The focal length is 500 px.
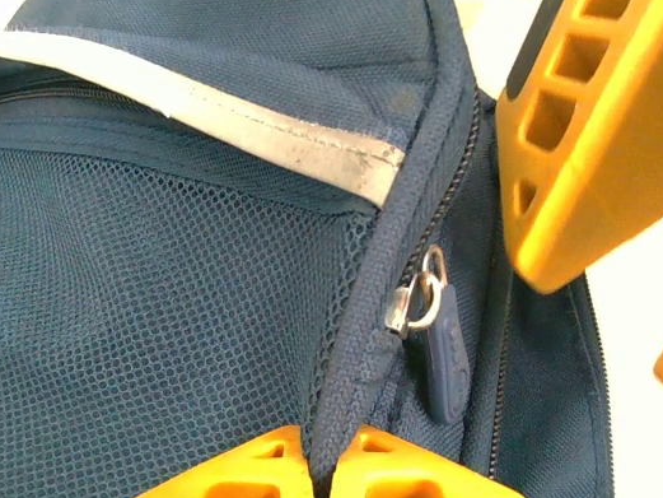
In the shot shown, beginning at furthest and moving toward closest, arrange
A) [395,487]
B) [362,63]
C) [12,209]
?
[12,209], [362,63], [395,487]

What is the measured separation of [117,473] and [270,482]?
0.193 ft

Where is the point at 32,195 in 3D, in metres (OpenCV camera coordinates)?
(-0.097, -0.017, 0.159)

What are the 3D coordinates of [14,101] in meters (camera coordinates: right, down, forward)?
(-0.113, -0.053, 0.175)

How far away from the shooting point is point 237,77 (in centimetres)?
12.0

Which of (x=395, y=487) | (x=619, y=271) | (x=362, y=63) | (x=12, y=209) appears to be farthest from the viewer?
(x=619, y=271)

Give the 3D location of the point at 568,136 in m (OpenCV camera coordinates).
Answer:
(0.039, -0.018, 0.084)

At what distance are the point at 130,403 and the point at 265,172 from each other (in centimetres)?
6.4

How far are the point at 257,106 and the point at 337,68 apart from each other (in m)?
0.02

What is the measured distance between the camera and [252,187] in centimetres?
12.4

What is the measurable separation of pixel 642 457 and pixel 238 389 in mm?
158

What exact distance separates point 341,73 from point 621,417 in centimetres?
16.9

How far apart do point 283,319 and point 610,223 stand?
68 millimetres

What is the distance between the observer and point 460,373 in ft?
0.34

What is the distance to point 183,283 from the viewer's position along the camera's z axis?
0.12m

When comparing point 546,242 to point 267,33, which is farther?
point 267,33

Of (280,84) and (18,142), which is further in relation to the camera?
(18,142)

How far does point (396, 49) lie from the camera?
108mm

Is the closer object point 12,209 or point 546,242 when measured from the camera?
point 546,242

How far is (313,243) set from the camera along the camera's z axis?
4.29 inches

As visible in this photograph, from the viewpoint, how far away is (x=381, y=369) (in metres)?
0.09

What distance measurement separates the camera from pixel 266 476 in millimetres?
70

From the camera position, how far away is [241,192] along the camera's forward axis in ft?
0.41
